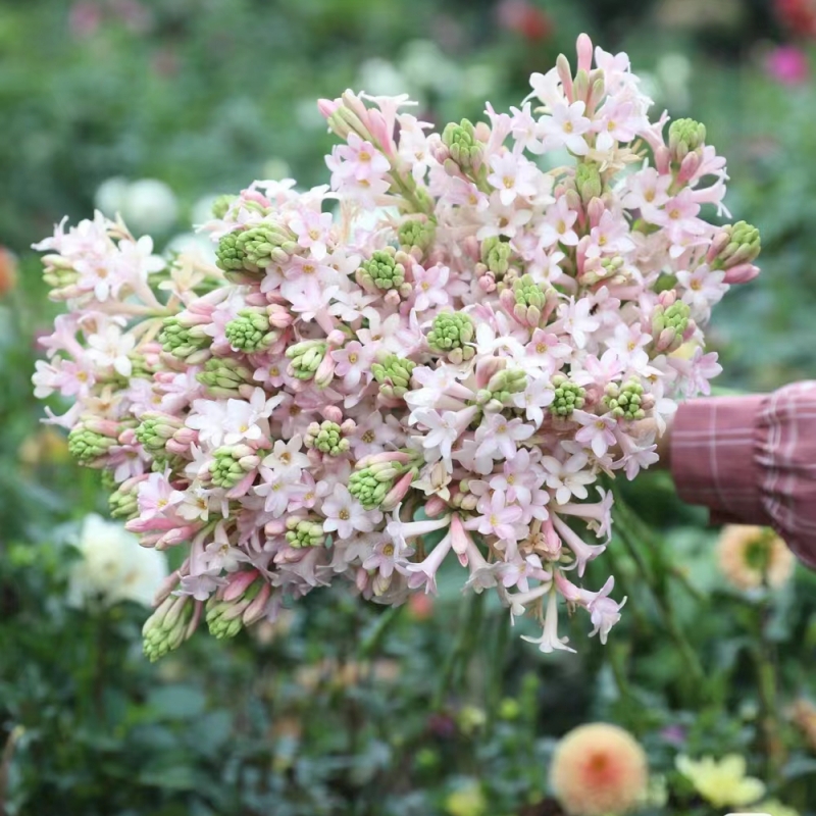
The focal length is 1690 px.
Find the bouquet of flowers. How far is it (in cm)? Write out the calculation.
Location: (406, 357)
Opposite edges: (110, 479), (743, 224)
Size in pixels = √((743 − 110)² + (479 − 224)²) = 682 px
Real size ≈ 47.0 cm
Depth = focal length × real size / size in pixels = 1690 × 47.0 / 682 = 116.5 cm
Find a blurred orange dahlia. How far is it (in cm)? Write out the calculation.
Location: (754, 557)
Opposite edges: (718, 542), (792, 572)
Size in pixels = √((792 − 718)² + (572 − 542)²) = 80 px
Real size ≈ 7.2 cm
Depth = focal length × real size / size in pixels = 1690 × 7.2 / 80 = 152.1 cm
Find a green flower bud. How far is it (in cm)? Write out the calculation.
Location: (255, 248)
Opposite edges: (216, 257), (294, 239)
Size in pixels = √((294 − 216)² + (257 − 239)²) = 80 px
Real size ≈ 5.4 cm
Depth = focal length × real size / size in pixels = 1690 × 5.4 / 80 = 114.1 cm
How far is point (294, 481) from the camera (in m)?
1.142
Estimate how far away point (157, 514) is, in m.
1.152
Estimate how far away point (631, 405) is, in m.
1.123
